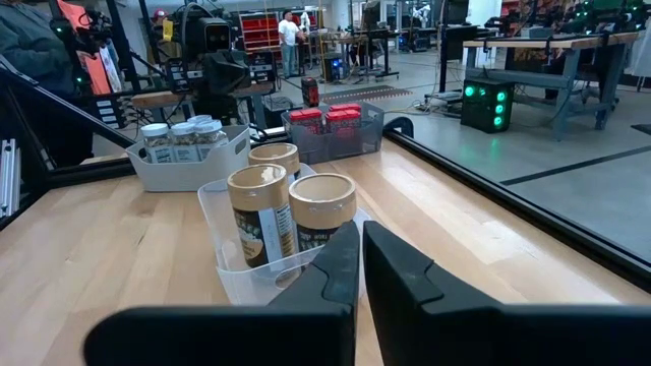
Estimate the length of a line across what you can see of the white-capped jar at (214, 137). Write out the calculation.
Actual size ≈ 5.0 cm
Edges: (197, 142), (226, 135)
Size in the image = sqrt((226 - 197)^2 + (142 - 135)^2) = 30 px
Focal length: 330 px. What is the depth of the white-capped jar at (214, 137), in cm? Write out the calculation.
Depth = focal length * actual size / size in the image = 330 * 5.0 / 30 = 55.0 cm
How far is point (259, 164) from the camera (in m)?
0.35
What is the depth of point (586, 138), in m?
3.11
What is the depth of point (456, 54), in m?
4.32
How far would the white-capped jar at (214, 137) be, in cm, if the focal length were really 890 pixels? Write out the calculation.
Depth = focal length * actual size / size in the image = 890 * 5.0 / 30 = 148.3 cm
